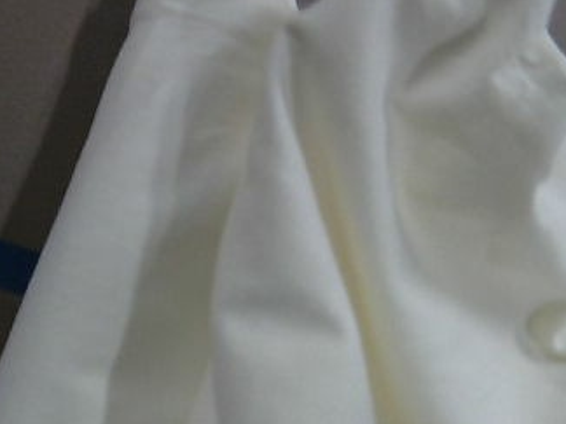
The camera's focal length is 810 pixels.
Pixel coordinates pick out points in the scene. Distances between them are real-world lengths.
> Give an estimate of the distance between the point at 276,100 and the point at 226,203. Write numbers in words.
Three centimetres.
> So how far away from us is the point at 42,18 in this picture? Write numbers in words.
Seventeen centimetres.
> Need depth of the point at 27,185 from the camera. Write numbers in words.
Seventeen centimetres.
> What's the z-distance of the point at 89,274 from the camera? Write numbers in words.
Sixteen centimetres.
